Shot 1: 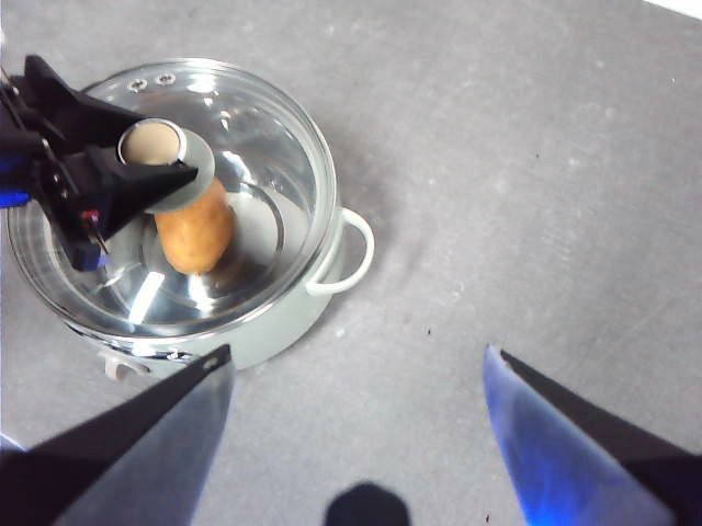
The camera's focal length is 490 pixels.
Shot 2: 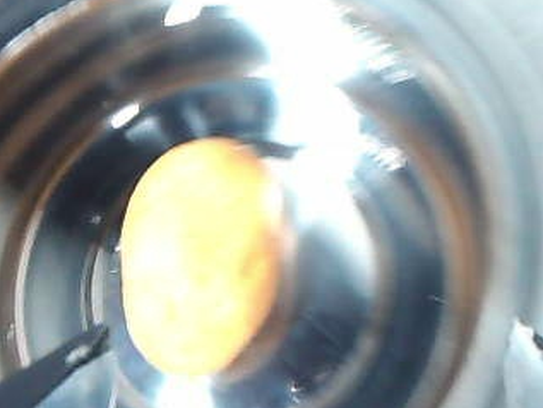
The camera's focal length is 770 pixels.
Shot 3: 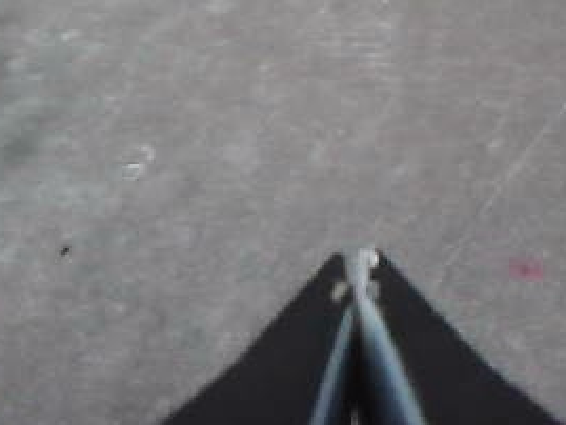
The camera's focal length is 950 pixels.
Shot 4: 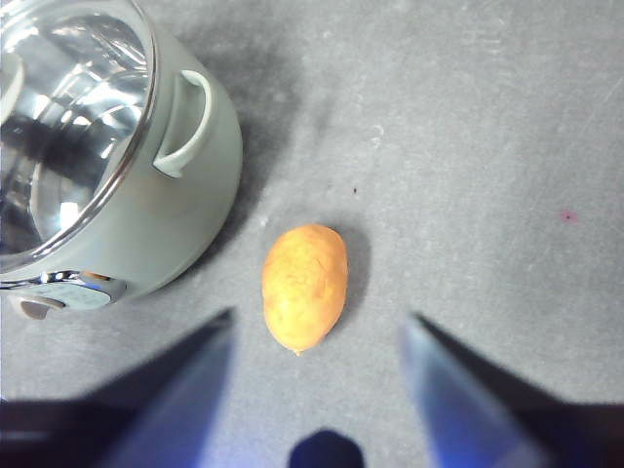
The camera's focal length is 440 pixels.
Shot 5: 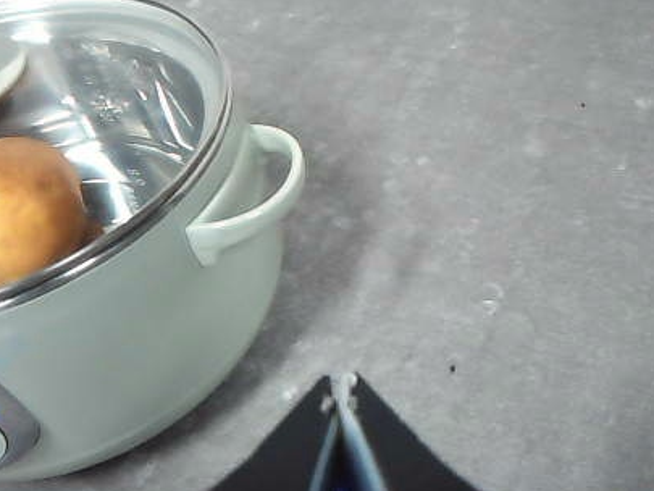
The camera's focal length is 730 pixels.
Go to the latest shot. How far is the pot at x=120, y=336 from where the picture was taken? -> Along the camera's viewing axis, the pot at x=120, y=336 is 30.1 centimeters out.
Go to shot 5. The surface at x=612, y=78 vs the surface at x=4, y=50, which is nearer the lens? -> Of the surface at x=612, y=78 and the surface at x=4, y=50, the one in front from the camera's view is the surface at x=4, y=50.
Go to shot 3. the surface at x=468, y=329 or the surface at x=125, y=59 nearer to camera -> Checking the surface at x=468, y=329 against the surface at x=125, y=59, the one with less depth is the surface at x=468, y=329.
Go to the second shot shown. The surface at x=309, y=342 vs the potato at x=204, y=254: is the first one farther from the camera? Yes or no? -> yes
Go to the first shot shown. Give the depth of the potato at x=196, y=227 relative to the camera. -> The potato at x=196, y=227 sits 39.9 centimeters from the camera.
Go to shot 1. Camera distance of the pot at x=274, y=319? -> The z-distance from the camera to the pot at x=274, y=319 is 36.8 centimeters.
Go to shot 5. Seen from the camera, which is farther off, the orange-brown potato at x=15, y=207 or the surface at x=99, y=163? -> Of the orange-brown potato at x=15, y=207 and the surface at x=99, y=163, the one farther from the camera is the surface at x=99, y=163.
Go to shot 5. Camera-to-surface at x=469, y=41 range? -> The depth of the surface at x=469, y=41 is 58.3 centimeters.
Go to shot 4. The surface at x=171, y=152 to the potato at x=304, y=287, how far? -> The real-world distance between the surface at x=171, y=152 and the potato at x=304, y=287 is approximately 12.9 centimeters.
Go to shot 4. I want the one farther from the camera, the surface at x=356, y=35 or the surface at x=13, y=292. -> From the camera's viewpoint, the farther of the surface at x=356, y=35 and the surface at x=13, y=292 is the surface at x=356, y=35.
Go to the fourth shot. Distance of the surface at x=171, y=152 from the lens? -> The distance between the camera and the surface at x=171, y=152 comes out to 29.8 centimeters.
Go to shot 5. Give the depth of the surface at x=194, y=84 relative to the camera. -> The distance from the camera to the surface at x=194, y=84 is 37.5 centimeters.
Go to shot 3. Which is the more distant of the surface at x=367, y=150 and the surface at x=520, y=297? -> As for the surface at x=367, y=150 and the surface at x=520, y=297, the farther away is the surface at x=367, y=150.
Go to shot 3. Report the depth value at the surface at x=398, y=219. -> Measured from the camera, the surface at x=398, y=219 is 32.9 centimeters away.
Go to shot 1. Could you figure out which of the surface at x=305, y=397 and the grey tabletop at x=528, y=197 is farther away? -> Checking the surface at x=305, y=397 against the grey tabletop at x=528, y=197, the farther from the camera turns out to be the grey tabletop at x=528, y=197.
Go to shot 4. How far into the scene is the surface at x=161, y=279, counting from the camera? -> The surface at x=161, y=279 lies at roughly 36.6 centimeters from the camera.
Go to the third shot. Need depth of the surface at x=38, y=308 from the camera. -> The image puts the surface at x=38, y=308 at a depth of 32.2 centimeters.
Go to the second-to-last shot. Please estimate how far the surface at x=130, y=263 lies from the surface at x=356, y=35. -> Taking depth into account, the surface at x=130, y=263 and the surface at x=356, y=35 are 28.7 centimeters apart.
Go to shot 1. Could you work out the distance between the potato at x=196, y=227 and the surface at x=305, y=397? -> The real-world distance between the potato at x=196, y=227 and the surface at x=305, y=397 is approximately 18.2 centimeters.
